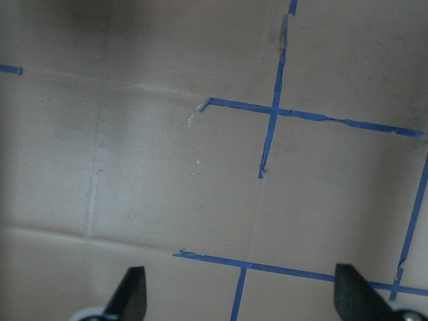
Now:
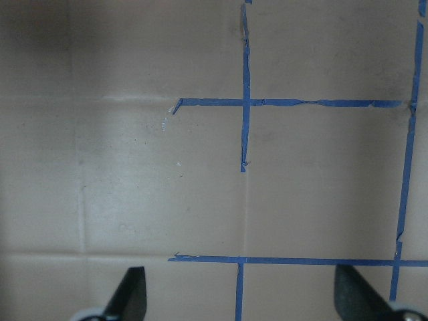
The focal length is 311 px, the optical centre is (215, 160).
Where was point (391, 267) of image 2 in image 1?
[389, 292]
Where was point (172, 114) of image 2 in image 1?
[200, 112]
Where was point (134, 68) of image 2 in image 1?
[169, 61]
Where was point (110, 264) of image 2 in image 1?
[114, 251]
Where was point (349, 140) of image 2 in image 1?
[368, 163]
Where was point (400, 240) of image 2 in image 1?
[401, 266]
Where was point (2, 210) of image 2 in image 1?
[13, 182]
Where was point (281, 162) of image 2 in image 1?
[299, 175]
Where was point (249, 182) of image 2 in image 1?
[264, 189]
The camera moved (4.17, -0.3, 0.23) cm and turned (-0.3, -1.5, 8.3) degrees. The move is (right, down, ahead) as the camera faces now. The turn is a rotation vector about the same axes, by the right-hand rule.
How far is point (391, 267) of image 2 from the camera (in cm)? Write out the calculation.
Same point in image 1: (389, 292)
Lens distortion: small
Without the rotation = (389, 292) rotated by (0.3, 1.5, -8.3) degrees = (417, 265)
Parallax in x = 417 − 391 = 26 px
Pixels from centre = 417 − 215 = 202 px
Depth = (focal length × move right − pixels from centre × move ahead) ÷ parallax = (311 × 4.17 − 202 × 0.23) ÷ 26 = (1296.87 − 46.46) ÷ 26 = 1250.41 ÷ 26 = 48.1 cm
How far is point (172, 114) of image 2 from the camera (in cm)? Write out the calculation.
Same point in image 1: (200, 112)
Lens distortion: small
Without the rotation = (200, 112) rotated by (0.3, 1.5, -8.3) degrees = (201, 112)
Parallax in x = 201 − 172 = 29 px
Pixels from centre = 201 − 215 = -14 px
Depth = (focal length × move right − pixels from centre × move ahead) ÷ parallax = (311 × 4.17 − (-14) × 0.23) ÷ 29 = (1296.87 − (-3.22)) ÷ 29 = 1300.09 ÷ 29 = 44.8 cm
